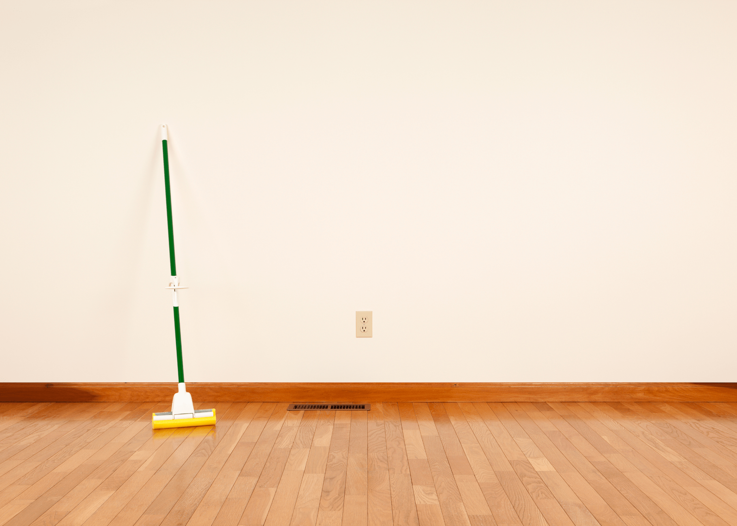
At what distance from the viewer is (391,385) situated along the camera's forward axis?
222cm

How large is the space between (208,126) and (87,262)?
731 mm

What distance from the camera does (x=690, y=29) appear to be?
84.5 inches

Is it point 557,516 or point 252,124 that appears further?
point 252,124

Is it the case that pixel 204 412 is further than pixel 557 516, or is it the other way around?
pixel 204 412

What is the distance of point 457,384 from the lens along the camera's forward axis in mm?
2225

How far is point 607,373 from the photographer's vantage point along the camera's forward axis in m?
2.23

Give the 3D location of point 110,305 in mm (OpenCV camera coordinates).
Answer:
(-1039, 171, 2227)

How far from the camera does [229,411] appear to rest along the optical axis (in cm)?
209

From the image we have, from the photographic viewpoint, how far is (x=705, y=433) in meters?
1.86

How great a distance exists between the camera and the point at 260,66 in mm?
2152

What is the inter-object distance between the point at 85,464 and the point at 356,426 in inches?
33.0

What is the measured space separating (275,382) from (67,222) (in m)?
1.04

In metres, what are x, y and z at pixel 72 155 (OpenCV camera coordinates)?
(-1.17, -0.42, 2.19)

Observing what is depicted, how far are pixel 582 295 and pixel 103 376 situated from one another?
196 cm

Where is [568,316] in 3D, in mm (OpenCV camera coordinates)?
(800, 216, 2217)

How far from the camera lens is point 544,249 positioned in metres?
2.20

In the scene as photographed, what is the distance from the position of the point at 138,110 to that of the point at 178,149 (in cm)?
22

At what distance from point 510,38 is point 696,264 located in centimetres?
116

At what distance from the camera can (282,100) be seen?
2.16 meters
